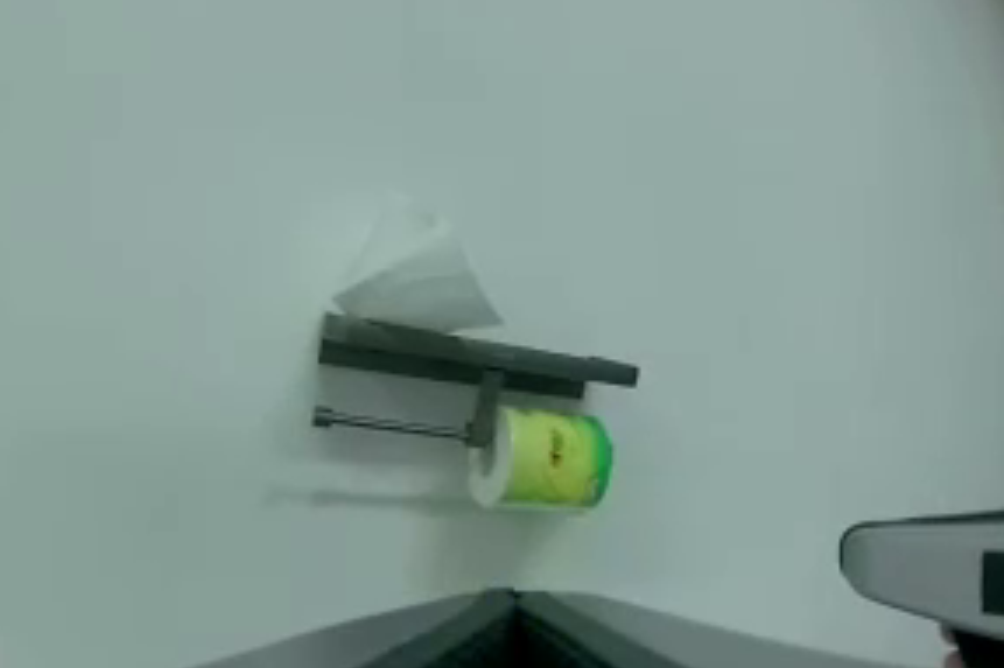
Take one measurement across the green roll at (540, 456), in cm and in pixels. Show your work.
Actual size ~ 8.5 cm
Edges: (536, 509), (544, 412)
Size in the image = sqrt((544 - 536)**2 + (509 - 412)**2) = 97 px
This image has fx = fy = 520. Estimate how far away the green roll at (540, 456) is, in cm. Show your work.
Distance from the camera = focal length * actual size / size in the image = 520 * 8.5 / 97 = 45.6 cm
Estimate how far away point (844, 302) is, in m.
0.722
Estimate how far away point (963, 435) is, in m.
0.898
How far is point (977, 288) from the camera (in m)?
0.895
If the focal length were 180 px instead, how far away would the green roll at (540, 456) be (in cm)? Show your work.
Distance from the camera = focal length * actual size / size in the image = 180 * 8.5 / 97 = 15.8 cm
